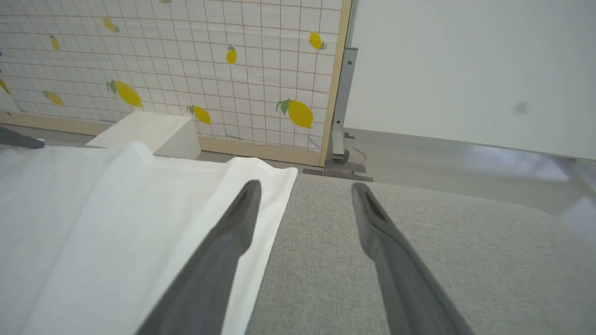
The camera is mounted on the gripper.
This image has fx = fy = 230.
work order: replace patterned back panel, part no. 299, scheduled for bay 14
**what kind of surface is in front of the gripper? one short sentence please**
it's a speckled grey surface, partly covered by a white cloth.

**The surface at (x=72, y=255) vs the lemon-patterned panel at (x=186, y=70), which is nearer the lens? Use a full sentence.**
The nearer to the camera, of the surface at (x=72, y=255) and the lemon-patterned panel at (x=186, y=70), is the surface at (x=72, y=255).

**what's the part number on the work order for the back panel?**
part no. 299

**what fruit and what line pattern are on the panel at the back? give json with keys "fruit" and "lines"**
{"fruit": "lemons", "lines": "grid"}

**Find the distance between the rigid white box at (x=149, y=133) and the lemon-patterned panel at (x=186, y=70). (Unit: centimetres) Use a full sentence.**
The actual distance between the rigid white box at (x=149, y=133) and the lemon-patterned panel at (x=186, y=70) is close to 22.5 cm.

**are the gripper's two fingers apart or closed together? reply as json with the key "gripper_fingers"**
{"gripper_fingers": "apart"}

